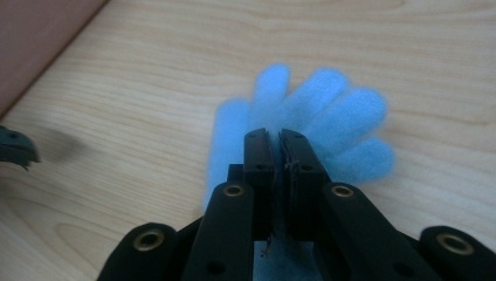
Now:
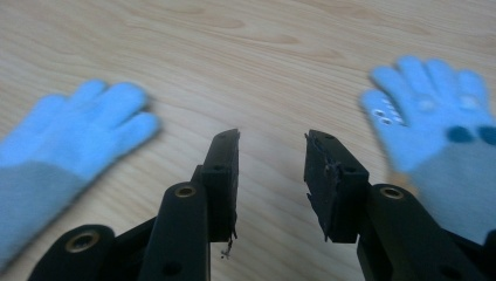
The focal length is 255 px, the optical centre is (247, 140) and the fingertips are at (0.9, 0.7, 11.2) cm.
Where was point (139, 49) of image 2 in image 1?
[294, 53]
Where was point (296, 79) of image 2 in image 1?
out of view
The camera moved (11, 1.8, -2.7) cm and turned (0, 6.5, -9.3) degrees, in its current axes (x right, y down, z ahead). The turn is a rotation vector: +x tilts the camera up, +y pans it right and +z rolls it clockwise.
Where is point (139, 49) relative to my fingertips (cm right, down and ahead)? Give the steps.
In image 1: (294, 53)
Lens distortion: small
With the camera's turn undone = (294, 53) rotated by (0, -6.5, 9.3) degrees = (278, 61)
Disparity in x = 278 - 139 = 139 px
Pixels from centre = 278 - 247 = 31 px
Depth = (focal length × move right - pixels from centre × move ahead) / disparity = (255 × 11 - 31 × (-2.7)) / 139 = (2805 - (-83.7)) / 139 = 2888.7 / 139 = 20.8 cm
Right of the camera = (x - centre x) × depth / focal length = (139 - 247) × 20.8 / 255 = -8.8 cm
Down from the camera = (y - centre y) × depth / focal length = (49 - 140) × 20.8 / 255 = -7.4 cm
From the fingertips = (right, down, depth) - fingertips = (-8.8, -7.4, 20.8) - (0.9, 0.7, 11.2) = (-9.7, -8.1, 9.6) cm
Would closing now pinch that exact spot? no
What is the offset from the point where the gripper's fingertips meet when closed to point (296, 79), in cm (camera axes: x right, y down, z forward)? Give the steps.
In image 1: out of view, so can't triangulate
Depth by eye ≈ 18.9 cm
Right of the camera = (x - centre x) × depth / focal length = (296 - 247) × 18.9 / 255 = 3.6 cm
Down from the camera = (y - centre y) × depth / focal length = (79 - 140) × 18.9 / 255 = -4.5 cm
From the fingertips = (right, down, depth) - fingertips = (3.6, -4.5, 18.9) - (0.9, 0.7, 11.2) = (2.7, -5.2, 7.7) cm
Would closing now pinch that exact spot? no
